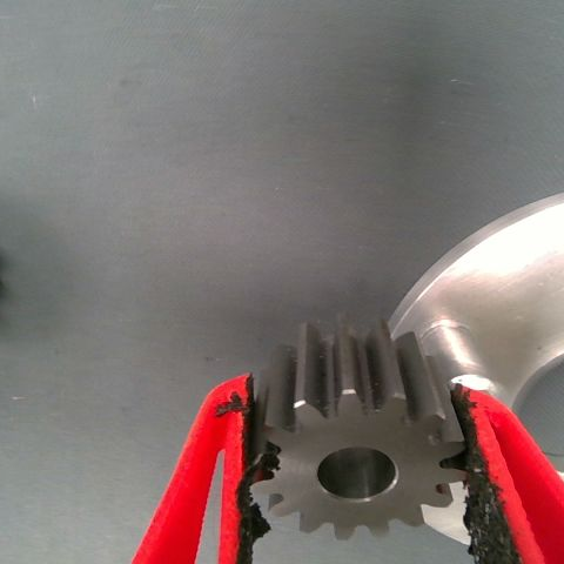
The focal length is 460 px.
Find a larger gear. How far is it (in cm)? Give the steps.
Pixel: (356, 417)
Edge pixels: (260, 426), (462, 434)
Size in the image = sqrt((462 - 260)^2 + (434 - 426)^2) = 202 px
Physical size ≈ 3.6 cm
Distance from the camera = focal length * physical size / size in the image = 460 * 3.6 / 202 = 8.2 cm
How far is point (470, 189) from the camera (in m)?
0.122
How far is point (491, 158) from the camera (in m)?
0.118
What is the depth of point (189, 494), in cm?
6.9
